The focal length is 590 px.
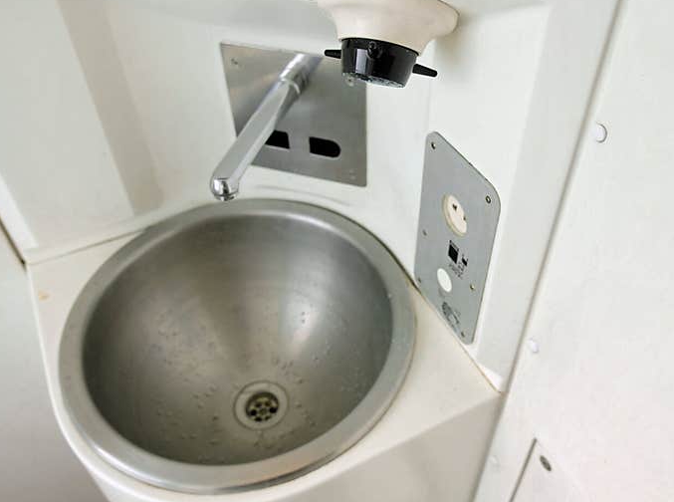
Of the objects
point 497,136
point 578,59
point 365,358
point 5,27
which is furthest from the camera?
point 365,358

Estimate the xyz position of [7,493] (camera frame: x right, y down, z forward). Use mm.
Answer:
(-623, 459, 1110)

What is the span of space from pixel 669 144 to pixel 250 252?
26.2 inches

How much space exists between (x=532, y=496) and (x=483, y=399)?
0.14 meters

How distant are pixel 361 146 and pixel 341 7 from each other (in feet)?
1.06

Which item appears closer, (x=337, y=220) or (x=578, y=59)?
(x=578, y=59)

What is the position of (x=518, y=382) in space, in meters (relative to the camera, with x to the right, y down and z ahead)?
(0.20, 0.15, 0.65)

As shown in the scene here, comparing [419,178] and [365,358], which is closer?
[419,178]

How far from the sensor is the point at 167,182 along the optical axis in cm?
92

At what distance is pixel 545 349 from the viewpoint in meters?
0.58

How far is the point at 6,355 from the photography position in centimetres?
96

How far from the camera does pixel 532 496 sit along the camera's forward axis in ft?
2.27

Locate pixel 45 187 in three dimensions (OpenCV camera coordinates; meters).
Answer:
(-0.39, -0.08, 0.79)

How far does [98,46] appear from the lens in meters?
0.74

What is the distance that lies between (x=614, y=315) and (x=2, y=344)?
90cm

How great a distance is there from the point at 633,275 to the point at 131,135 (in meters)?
0.68

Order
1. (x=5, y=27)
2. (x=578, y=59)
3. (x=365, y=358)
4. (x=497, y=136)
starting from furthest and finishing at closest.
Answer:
(x=365, y=358) > (x=5, y=27) > (x=497, y=136) > (x=578, y=59)

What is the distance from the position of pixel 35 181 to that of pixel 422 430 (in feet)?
1.93

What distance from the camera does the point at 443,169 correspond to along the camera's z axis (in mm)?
610

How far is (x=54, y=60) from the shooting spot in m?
0.70

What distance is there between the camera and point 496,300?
0.59 m

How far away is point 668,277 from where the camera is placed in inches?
16.0
